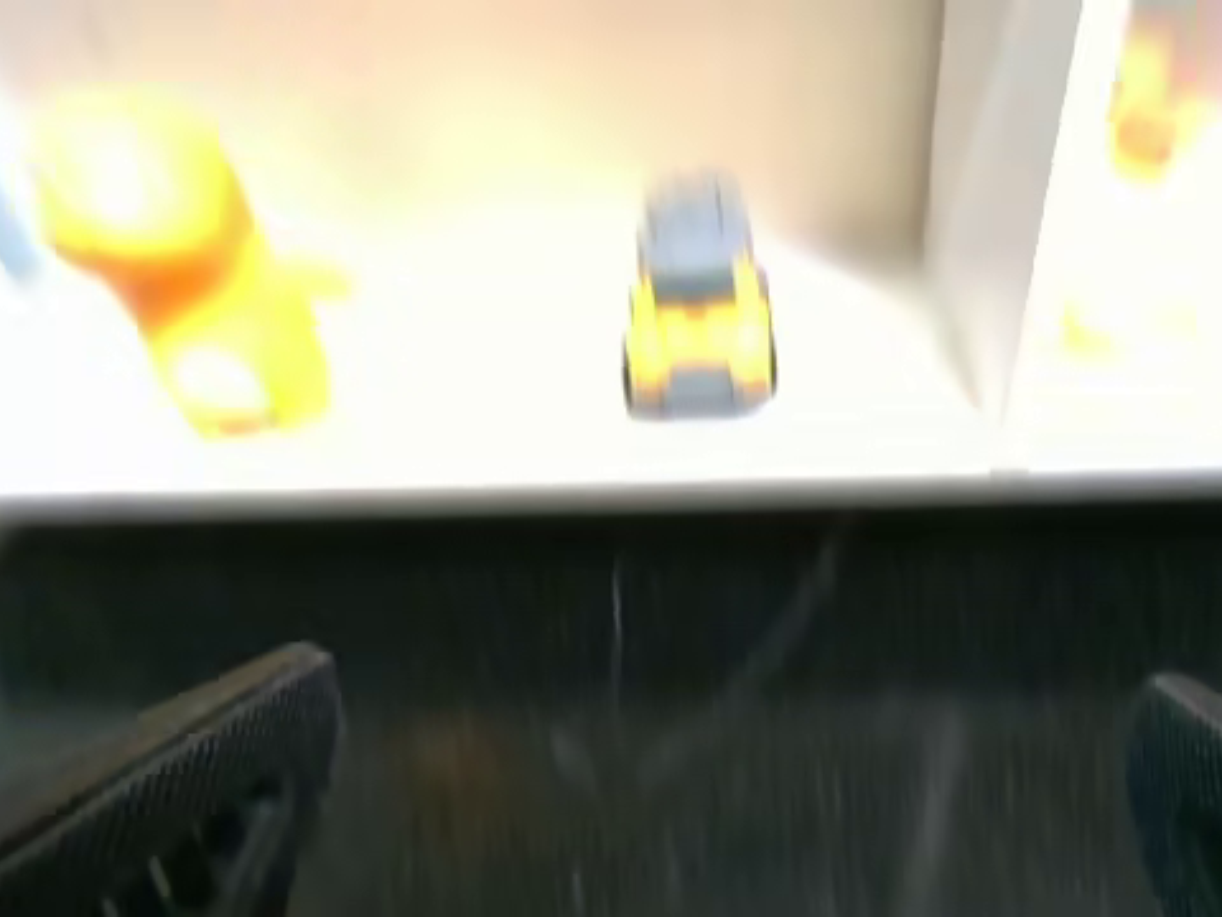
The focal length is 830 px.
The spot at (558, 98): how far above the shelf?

Around 0.093 m

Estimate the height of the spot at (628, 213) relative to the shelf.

Around 0.031 m

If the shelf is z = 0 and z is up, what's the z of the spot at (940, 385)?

Around 0.000 m

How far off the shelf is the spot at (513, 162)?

Around 0.062 m

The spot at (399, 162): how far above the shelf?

Around 0.066 m

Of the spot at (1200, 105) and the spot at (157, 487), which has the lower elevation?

The spot at (157, 487)

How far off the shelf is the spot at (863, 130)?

Around 0.068 m

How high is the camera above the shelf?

Around 0.207 m

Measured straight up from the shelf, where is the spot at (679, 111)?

Around 0.083 m

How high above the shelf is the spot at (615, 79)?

Around 0.100 m

